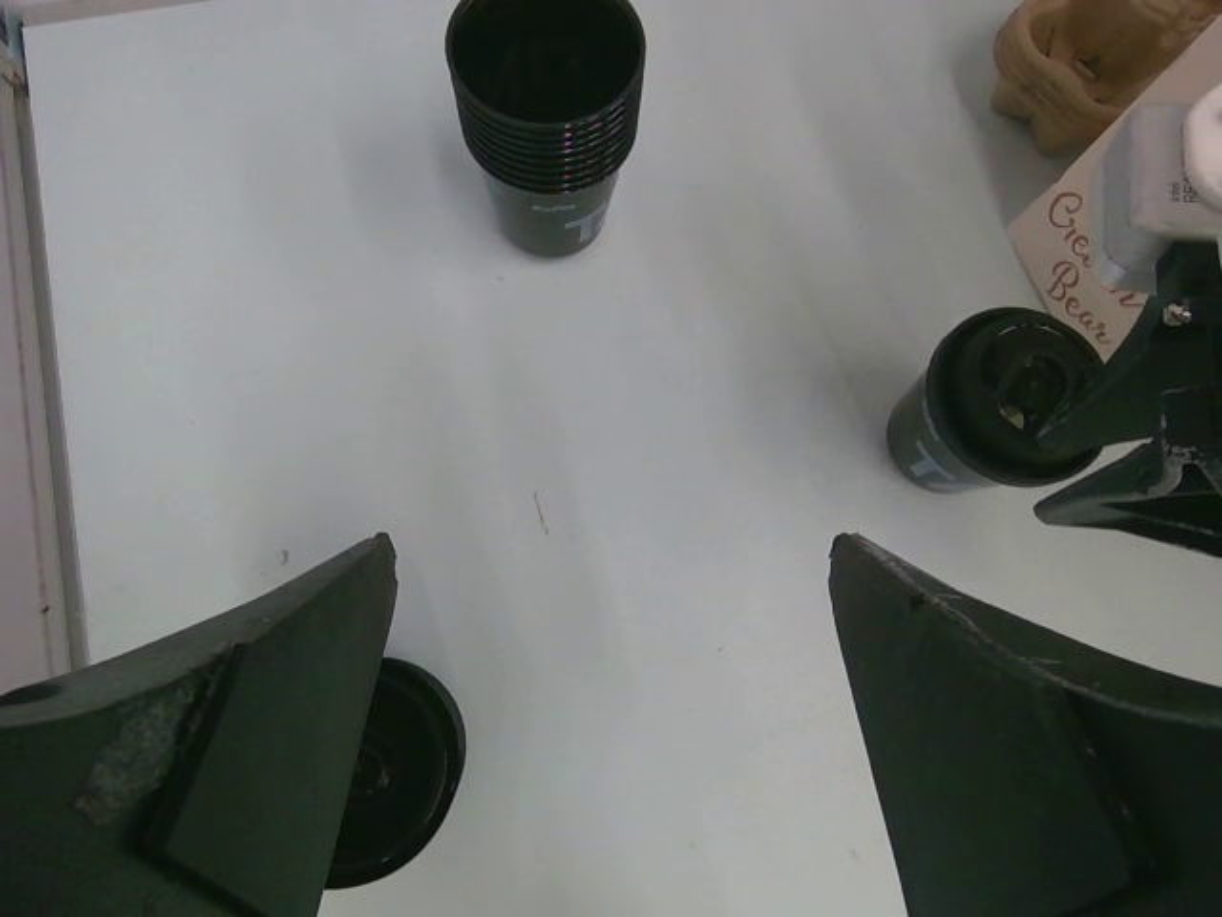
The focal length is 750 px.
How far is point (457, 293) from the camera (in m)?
0.444
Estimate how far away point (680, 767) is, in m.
0.390
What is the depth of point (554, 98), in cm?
38.2
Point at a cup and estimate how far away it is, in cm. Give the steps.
Position in the image: (545, 71)
Edge pixels: (461, 127), (636, 127)
Apparent size = 636 − 461 = 175 px
True size ≈ 8.2 cm
Depth = focal length × true size / apparent size = 750 × 8.2 / 175 = 35.1 cm
